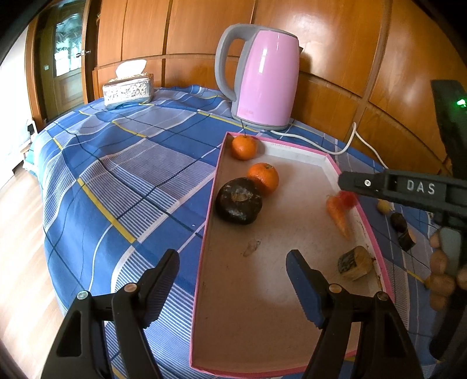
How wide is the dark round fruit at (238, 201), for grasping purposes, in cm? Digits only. 4.6
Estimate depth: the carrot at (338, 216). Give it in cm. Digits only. 19.9
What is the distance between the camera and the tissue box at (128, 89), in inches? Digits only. 16.5
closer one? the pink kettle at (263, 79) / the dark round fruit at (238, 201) dark round fruit
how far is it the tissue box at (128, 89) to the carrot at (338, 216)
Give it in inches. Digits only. 25.3
